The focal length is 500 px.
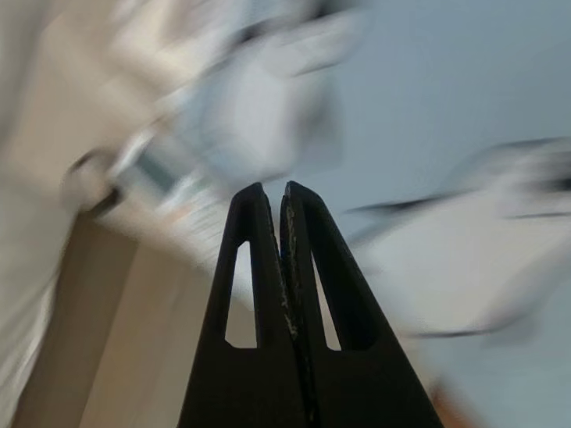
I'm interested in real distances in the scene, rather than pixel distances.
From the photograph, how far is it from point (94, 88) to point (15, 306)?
351 mm

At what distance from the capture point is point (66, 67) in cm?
50.6

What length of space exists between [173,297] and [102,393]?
27.3 centimetres

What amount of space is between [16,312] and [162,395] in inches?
17.17

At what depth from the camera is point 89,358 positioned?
101.7 cm

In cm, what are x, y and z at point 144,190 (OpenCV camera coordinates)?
(-12.9, -2.2, 45.4)

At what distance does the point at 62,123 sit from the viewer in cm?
50.4

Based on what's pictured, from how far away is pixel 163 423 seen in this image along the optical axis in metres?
1.007

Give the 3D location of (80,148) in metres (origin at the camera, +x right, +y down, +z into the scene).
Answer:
(-0.205, -0.066, 0.490)

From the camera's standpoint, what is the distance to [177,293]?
100.7cm

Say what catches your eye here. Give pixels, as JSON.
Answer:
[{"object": "light-blue penguin pillow", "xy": [522, 92]}]

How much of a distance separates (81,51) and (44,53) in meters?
0.056

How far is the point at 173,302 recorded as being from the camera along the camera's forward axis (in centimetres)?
101.0

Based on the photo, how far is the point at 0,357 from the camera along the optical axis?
0.665 m

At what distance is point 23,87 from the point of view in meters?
0.540
